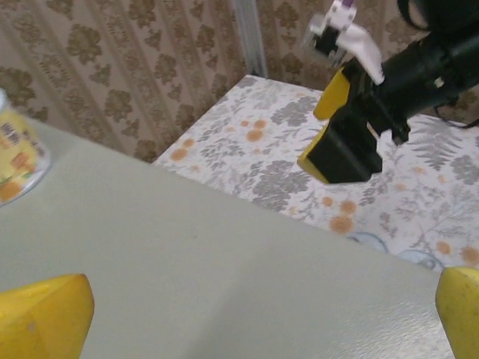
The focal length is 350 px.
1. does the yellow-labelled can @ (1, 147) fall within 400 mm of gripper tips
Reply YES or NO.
YES.
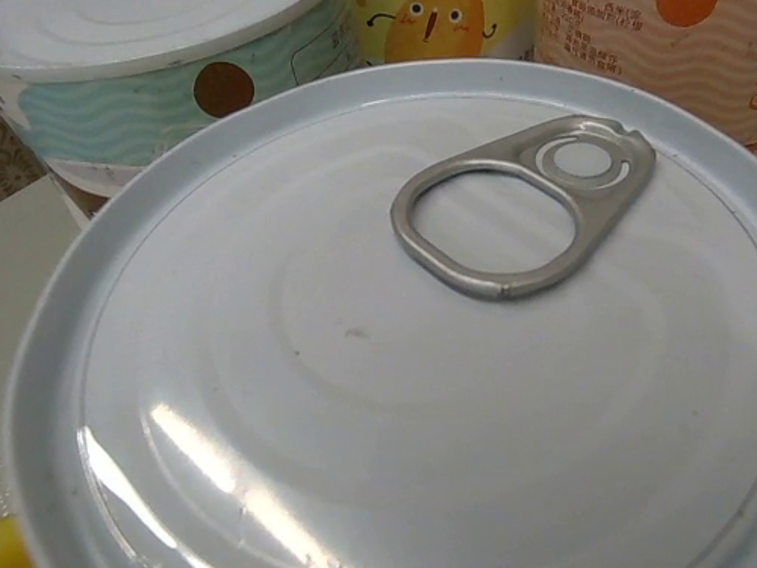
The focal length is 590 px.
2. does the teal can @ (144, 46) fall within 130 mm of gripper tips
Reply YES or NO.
YES.
